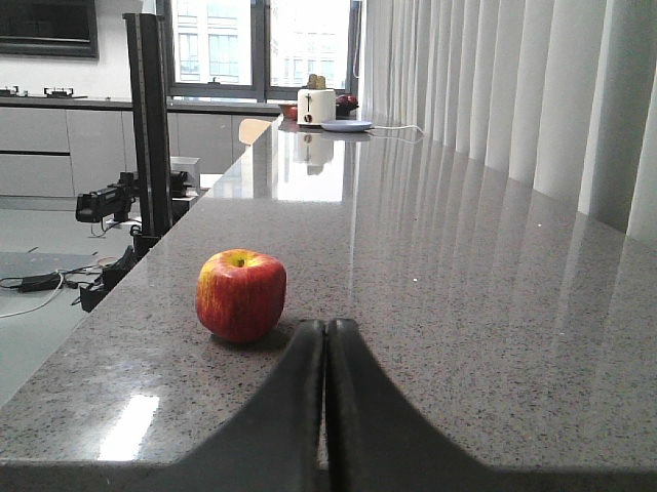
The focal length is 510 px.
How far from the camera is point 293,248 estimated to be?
628 millimetres

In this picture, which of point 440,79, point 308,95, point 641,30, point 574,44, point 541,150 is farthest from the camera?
point 308,95

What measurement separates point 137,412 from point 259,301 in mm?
116

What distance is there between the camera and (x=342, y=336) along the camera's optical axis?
0.353 ft

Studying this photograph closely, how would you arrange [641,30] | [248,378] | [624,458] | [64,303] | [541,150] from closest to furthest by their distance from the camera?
[624,458] < [248,378] < [641,30] < [541,150] < [64,303]

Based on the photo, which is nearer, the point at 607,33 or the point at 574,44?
the point at 607,33

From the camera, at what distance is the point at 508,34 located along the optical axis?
1176 mm

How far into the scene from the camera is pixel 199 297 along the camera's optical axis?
1.305 feet

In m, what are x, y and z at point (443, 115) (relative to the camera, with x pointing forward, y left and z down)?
(1.623, -0.373, -0.360)

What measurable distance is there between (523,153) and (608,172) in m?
0.307

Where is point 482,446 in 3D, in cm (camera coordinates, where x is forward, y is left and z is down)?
(29.7, -9.1, 12.9)

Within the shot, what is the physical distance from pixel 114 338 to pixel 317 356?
0.342 m

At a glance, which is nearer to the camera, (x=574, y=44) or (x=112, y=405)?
(x=112, y=405)

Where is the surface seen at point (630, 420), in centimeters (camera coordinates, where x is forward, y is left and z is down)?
(32.4, -19.4, 12.5)

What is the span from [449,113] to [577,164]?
71.5cm

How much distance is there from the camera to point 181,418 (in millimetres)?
304

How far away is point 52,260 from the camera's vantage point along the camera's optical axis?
3179mm

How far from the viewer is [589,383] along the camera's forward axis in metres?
0.362

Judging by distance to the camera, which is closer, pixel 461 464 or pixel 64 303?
pixel 461 464

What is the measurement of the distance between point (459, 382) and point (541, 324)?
136mm

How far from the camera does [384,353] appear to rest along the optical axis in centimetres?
38.3

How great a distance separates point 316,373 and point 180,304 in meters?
0.384

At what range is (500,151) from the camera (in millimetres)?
1227
